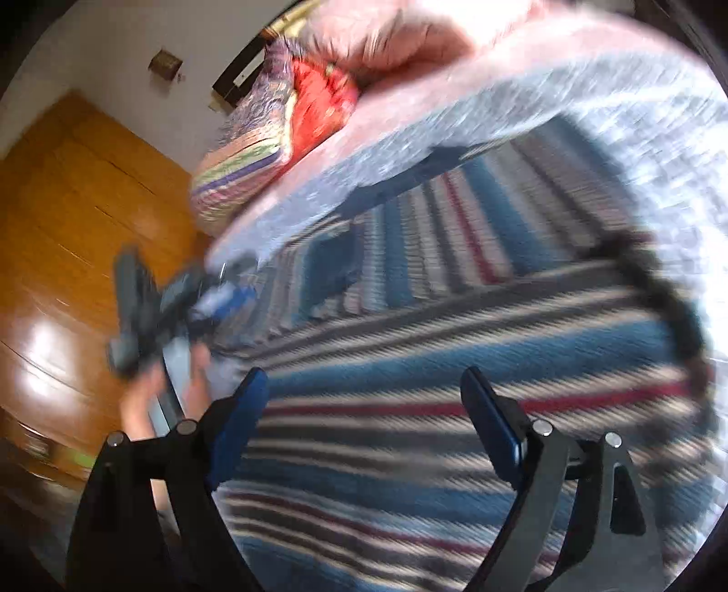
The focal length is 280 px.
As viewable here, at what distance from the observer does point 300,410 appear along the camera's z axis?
0.272 metres

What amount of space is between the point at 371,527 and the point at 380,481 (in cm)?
4.2

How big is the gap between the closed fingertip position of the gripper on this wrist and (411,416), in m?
0.093

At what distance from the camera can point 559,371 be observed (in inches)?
5.69

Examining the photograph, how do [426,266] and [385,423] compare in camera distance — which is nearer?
[385,423]

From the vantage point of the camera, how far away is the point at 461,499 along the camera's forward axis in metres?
0.145

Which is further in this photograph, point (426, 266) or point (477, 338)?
point (426, 266)

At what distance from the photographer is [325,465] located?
222 millimetres

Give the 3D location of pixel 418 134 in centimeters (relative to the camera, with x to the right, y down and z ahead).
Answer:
(8.8, -26.9, 39.3)

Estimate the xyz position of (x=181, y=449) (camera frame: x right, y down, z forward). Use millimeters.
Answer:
(-54, 44, 61)

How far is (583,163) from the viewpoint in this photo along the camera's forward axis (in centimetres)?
16.2

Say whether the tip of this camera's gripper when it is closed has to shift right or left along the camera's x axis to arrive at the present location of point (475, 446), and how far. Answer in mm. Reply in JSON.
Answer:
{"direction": "right", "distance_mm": 74}

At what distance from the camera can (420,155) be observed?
1.168 feet

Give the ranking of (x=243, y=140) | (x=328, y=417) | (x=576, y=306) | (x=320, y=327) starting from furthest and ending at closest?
(x=243, y=140), (x=320, y=327), (x=328, y=417), (x=576, y=306)

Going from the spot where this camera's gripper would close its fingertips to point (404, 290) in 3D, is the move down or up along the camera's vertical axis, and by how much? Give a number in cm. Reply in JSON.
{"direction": "up", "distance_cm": 4.6}

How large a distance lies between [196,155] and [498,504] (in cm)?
269.4

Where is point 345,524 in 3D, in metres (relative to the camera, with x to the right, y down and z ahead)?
(-0.016, 0.190, 0.181)

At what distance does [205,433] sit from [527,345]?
188mm

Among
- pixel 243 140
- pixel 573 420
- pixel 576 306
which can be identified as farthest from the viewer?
pixel 243 140

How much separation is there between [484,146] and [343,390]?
1.008 feet

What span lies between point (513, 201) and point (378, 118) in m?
0.466

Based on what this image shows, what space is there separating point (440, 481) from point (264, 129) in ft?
2.568

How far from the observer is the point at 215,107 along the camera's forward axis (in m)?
1.474

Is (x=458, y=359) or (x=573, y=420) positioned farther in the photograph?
(x=458, y=359)

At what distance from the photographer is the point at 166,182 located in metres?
1.742

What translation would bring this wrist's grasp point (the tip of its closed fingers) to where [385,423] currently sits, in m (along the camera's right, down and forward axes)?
(0.015, 0.062, 0.081)

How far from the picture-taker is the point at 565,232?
6.50 inches
